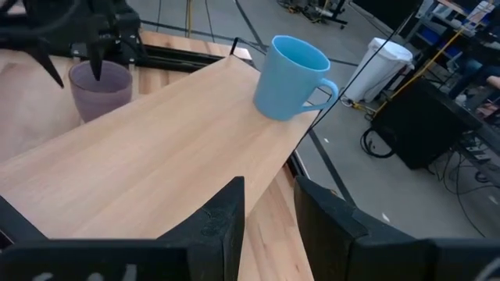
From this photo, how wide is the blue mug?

11.0 cm.

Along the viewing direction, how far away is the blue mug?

32.8 cm.

